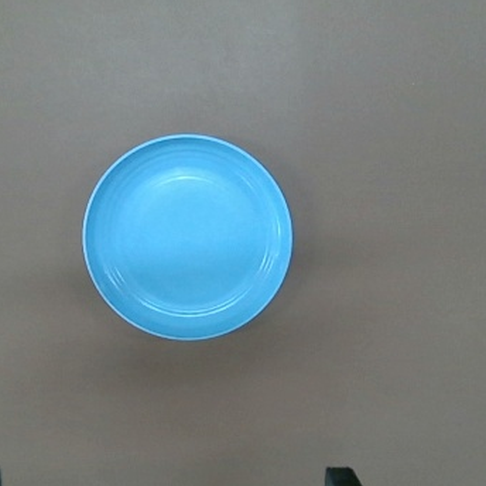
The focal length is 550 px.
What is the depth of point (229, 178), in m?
0.522
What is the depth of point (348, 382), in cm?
57.8
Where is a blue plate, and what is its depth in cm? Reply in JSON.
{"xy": [187, 230], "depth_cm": 53.5}
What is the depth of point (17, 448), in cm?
59.4
